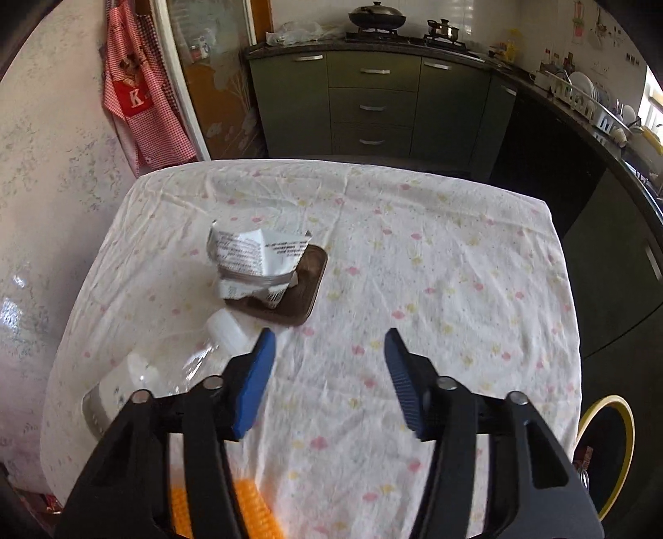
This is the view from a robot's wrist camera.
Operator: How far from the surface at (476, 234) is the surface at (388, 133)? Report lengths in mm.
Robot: ~1273 millimeters
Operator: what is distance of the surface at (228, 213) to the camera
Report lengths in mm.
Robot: 273 millimeters from the camera.
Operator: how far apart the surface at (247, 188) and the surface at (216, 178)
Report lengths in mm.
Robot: I get 51 millimeters.
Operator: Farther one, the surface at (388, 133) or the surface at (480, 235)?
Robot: I think the surface at (388, 133).
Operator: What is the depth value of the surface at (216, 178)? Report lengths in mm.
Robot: Depth: 284 millimeters.
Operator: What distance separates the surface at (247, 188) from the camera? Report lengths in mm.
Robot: I'd estimate 277 millimeters.
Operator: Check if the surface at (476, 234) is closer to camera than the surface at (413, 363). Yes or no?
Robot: No
